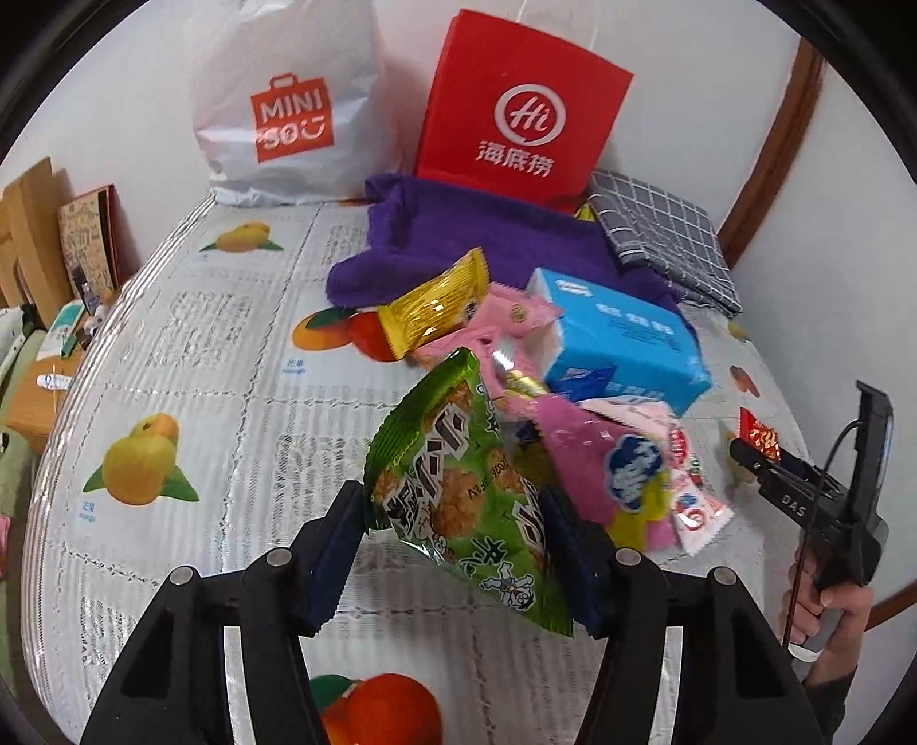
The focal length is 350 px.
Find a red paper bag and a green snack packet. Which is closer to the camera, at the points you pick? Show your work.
Red paper bag: pixel (516, 115), depth ≈ 30.8 cm
Green snack packet: pixel (459, 493), depth ≈ 8.8 cm
Comparison: 8.8 < 30.8
Answer: green snack packet
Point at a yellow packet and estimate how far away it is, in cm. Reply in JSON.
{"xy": [436, 313], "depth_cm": 22.1}
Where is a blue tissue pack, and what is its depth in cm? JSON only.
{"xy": [622, 344], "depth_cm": 21.6}
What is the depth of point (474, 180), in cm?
38.3
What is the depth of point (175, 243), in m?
0.261
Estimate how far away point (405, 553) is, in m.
0.160
